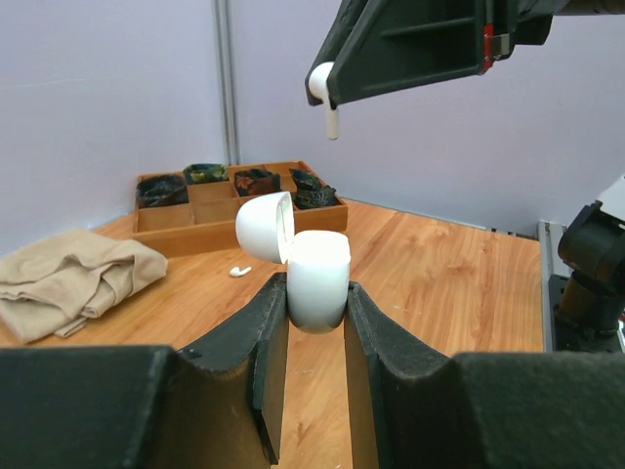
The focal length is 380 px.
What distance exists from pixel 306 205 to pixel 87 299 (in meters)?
0.356

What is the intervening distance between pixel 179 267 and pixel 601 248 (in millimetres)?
537

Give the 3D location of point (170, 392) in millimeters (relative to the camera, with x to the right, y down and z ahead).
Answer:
(-16, 16, 40)

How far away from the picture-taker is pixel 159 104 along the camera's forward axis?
763mm

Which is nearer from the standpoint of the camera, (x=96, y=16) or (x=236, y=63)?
(x=96, y=16)

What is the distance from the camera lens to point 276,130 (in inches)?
36.25

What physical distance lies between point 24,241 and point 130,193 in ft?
0.676

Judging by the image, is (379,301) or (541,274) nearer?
(379,301)

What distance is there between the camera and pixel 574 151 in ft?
2.200

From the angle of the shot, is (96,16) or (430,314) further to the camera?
(96,16)

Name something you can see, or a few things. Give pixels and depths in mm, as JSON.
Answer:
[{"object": "earbud", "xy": [331, 115], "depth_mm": 164}, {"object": "open case", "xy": [317, 274], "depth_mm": 114}]

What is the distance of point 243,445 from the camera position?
0.068m

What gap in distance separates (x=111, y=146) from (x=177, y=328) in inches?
16.49

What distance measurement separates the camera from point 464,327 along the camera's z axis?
1.551ft

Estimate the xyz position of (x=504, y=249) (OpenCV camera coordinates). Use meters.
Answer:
(0.315, 0.020, 0.643)

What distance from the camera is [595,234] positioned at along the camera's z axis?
1.341 feet

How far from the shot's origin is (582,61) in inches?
24.03

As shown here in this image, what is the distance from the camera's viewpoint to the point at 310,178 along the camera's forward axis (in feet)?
2.220
